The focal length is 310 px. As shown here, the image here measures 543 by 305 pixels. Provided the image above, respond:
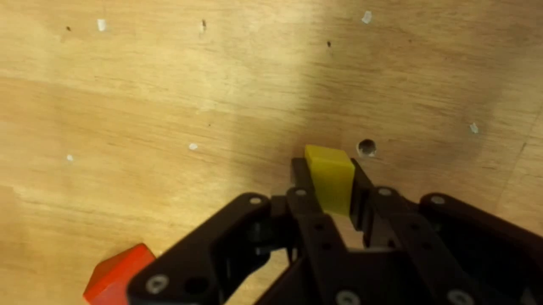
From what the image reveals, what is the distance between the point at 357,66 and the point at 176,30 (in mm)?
98

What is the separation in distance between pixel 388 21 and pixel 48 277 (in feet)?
0.973

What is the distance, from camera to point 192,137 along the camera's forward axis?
18.8 centimetres

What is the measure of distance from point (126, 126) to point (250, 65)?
0.086m

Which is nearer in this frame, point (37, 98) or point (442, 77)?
point (442, 77)

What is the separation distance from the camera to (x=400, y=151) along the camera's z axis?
17.6 centimetres

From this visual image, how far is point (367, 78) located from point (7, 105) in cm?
21.8

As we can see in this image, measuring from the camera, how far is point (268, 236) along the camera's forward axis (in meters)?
0.120

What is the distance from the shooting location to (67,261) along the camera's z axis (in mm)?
235

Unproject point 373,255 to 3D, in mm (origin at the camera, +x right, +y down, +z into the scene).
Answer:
(30, 31, 94)

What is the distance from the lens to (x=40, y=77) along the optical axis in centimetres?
18.5

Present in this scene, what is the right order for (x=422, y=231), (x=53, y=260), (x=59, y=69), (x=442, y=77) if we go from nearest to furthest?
(x=422, y=231) → (x=442, y=77) → (x=59, y=69) → (x=53, y=260)

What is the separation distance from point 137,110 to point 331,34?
119 millimetres

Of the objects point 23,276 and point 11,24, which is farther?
point 23,276

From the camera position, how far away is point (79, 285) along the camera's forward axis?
242 mm

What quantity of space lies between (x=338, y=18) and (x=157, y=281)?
14.0cm

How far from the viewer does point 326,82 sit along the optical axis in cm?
16.7

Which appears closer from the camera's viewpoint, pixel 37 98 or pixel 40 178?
pixel 37 98

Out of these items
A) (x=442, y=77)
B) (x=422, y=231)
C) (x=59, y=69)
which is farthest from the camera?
(x=59, y=69)

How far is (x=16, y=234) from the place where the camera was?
23.1 cm

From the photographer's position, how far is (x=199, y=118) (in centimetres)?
18.3

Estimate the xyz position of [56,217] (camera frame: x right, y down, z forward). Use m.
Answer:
(-0.154, 0.045, 0.221)

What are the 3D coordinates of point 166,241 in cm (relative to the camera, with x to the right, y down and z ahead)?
(-7.5, 6.1, 21.8)
